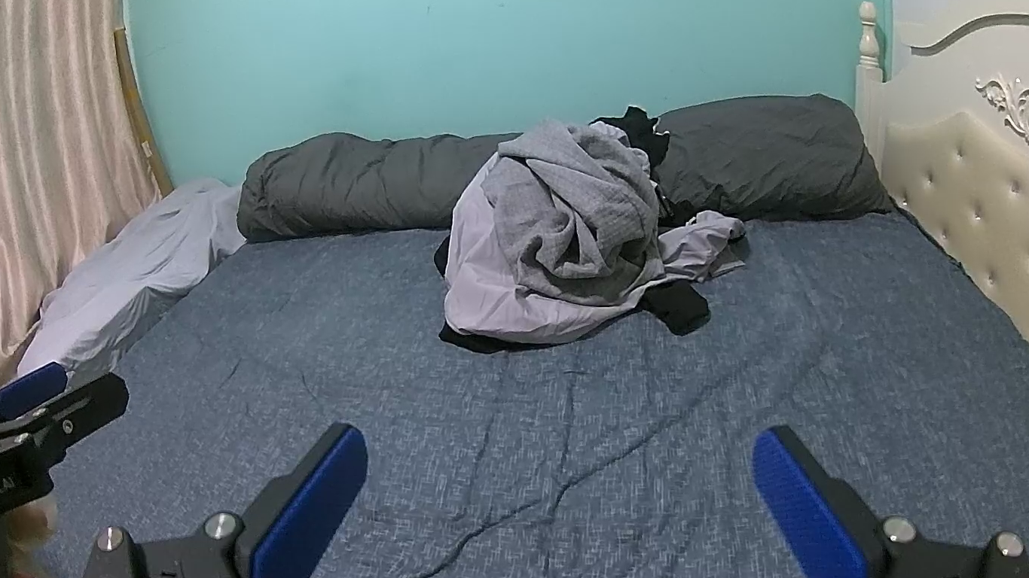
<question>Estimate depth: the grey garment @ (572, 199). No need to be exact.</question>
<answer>approx. 73 cm</answer>
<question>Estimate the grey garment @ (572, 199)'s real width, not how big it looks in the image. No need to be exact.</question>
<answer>approx. 29 cm</answer>
